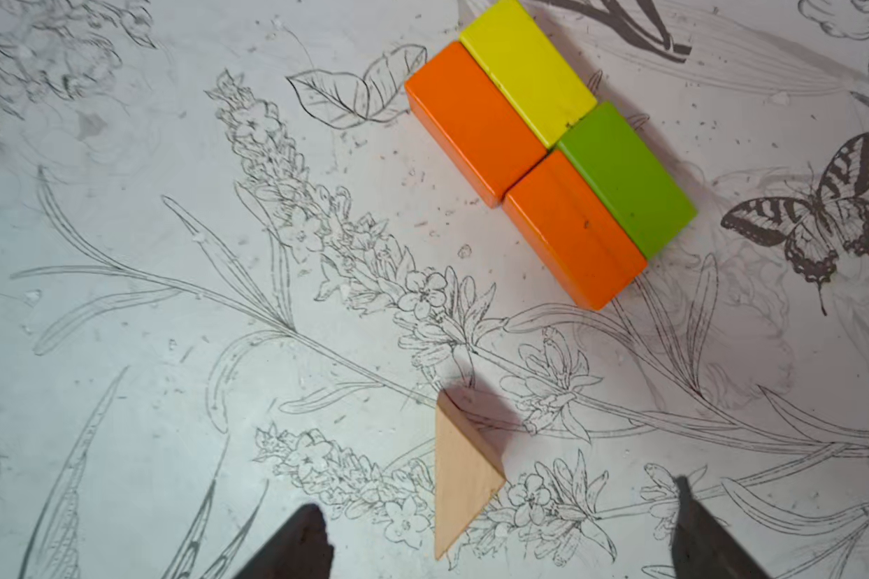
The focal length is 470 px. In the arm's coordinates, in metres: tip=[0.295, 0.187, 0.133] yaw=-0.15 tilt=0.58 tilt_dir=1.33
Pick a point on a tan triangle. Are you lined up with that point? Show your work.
Tan triangle: pixel (470, 476)
Going straight down, the gripper lands at: (485, 412)
Gap right in the image ≈ -0.006 m
Gap up in the image ≈ -0.018 m
Image right, in the arm's axes = (cos(yaw), sin(yaw)) = (cos(-0.15), sin(-0.15)) = (0.989, -0.149)
Image up, in the arm's axes = (-sin(yaw), cos(yaw)) = (0.149, 0.989)
Move = gap right × image right + gap up × image up = -0.006 × (0.989, -0.149) + (-0.018) × (0.149, 0.989) = (-0.009, -0.017) m
New position = tip + move = (0.295, 0.187) + (-0.009, -0.017) = (0.286, 0.170) m
Distance to move = √((-0.009)² + (-0.017)²) = 0.019 m
Lined up (within 0.02 m)? 0.019 < 0.02, so yes
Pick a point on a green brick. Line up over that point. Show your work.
Green brick: pixel (610, 156)
Going straight down, the gripper lands at: (485, 412)
Gap right in the image ≈ 0.051 m
Gap up in the image ≈ 0.105 m
Image right, in the arm's axes = (cos(yaw), sin(yaw)) = (cos(-0.15), sin(-0.15)) = (0.989, -0.149)
Image up, in the arm's axes = (-sin(yaw), cos(yaw)) = (0.149, 0.989)
Move = gap right × image right + gap up × image up = 0.051 × (0.989, -0.149) + 0.105 × (0.149, 0.989) = (0.066, 0.096) m
New position = tip + move = (0.295, 0.187) + (0.066, 0.096) = (0.361, 0.283) m
Distance to move = √(0.066² + 0.096²) = 0.116 m
Lined up already (within 0.02 m)? 0.116 ≥ 0.02, so no
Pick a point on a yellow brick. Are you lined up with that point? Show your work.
Yellow brick: pixel (503, 39)
Going straight down, the gripper lands at: (485, 412)
Gap right in the image ≈ 0.005 m
Gap up in the image ≈ 0.150 m
Image right, in the arm's axes = (cos(yaw), sin(yaw)) = (cos(-0.15), sin(-0.15)) = (0.989, -0.149)
Image up, in the arm's axes = (-sin(yaw), cos(yaw)) = (0.149, 0.989)
Move = gap right × image right + gap up × image up = 0.005 × (0.989, -0.149) + 0.150 × (0.149, 0.989) = (0.027, 0.148) m
New position = tip + move = (0.295, 0.187) + (0.027, 0.148) = (0.322, 0.335) m
Distance to move = √(0.027² + 0.148²) = 0.150 m
Lined up (within 0.02 m)? 0.150 ≥ 0.02, so no
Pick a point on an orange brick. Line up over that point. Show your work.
Orange brick: pixel (591, 258)
Going straight down, the gripper lands at: (485, 412)
Gap right in the image ≈ 0.043 m
Gap up in the image ≈ 0.064 m
Image right, in the arm's axes = (cos(yaw), sin(yaw)) = (cos(-0.15), sin(-0.15)) = (0.989, -0.149)
Image up, in the arm's axes = (-sin(yaw), cos(yaw)) = (0.149, 0.989)
Move = gap right × image right + gap up × image up = 0.043 × (0.989, -0.149) + 0.064 × (0.149, 0.989) = (0.052, 0.057) m
New position = tip + move = (0.295, 0.187) + (0.052, 0.057) = (0.347, 0.244) m
Distance to move = √(0.052² + 0.057²) = 0.077 m
Lined up already (within 0.02 m)? 0.077 ≥ 0.02, so no
